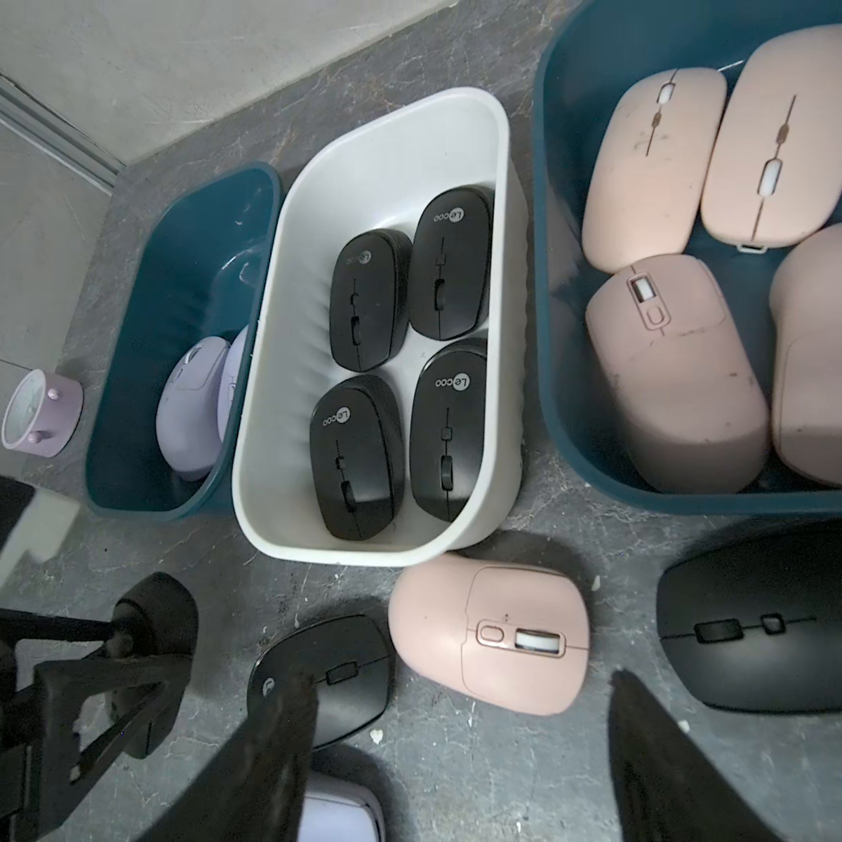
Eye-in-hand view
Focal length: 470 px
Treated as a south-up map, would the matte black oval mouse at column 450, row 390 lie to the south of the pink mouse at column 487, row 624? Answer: Yes
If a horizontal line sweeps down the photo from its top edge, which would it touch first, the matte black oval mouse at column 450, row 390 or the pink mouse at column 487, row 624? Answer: The matte black oval mouse
